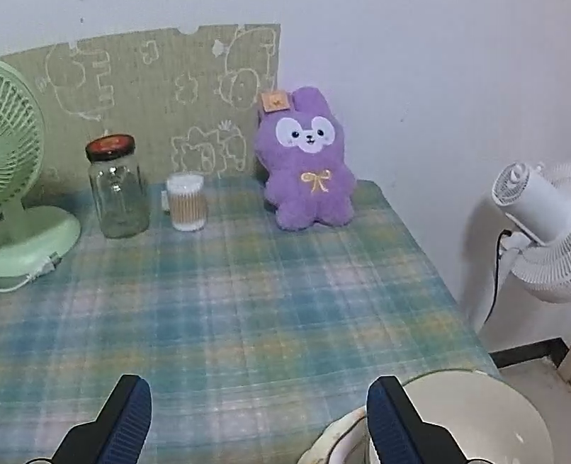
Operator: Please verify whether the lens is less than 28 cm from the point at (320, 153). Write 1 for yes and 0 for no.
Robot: 0
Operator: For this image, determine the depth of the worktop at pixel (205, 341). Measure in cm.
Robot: It's about 46.2 cm away.
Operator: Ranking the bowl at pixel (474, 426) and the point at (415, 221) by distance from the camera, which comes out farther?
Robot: Looks like the point at (415, 221).
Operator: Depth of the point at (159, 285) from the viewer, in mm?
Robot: It's roughly 536 mm from the lens.
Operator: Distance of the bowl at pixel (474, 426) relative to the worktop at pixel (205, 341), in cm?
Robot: Straight line: 30.9 cm.
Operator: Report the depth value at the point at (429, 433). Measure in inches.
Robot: 3.4 in.
